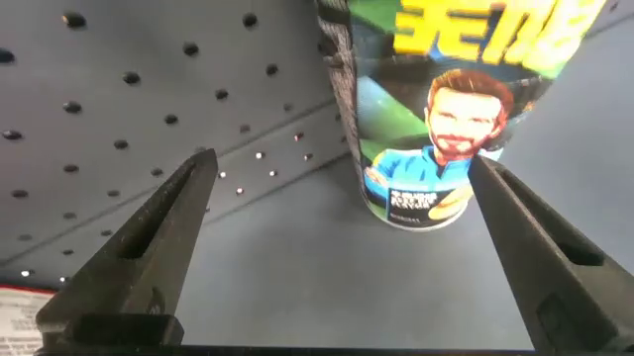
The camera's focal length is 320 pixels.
> closer to camera: point x=118, y=316 or the can at x=446, y=128?
point x=118, y=316
> Given point x=33, y=105 and point x=595, y=186, return the one closer to the camera.
point x=33, y=105
> From where this photo was taken, how far away is point x=313, y=271? Measure in cm. Round it.
19 cm
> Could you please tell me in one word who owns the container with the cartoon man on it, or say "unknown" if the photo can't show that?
Unknown
> Is point x=422, y=127 more distant from the camera than 16 cm?
no
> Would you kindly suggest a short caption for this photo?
Gripper approaching a colorful printed container
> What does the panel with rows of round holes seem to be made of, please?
It seems to be made of grey painted metal.
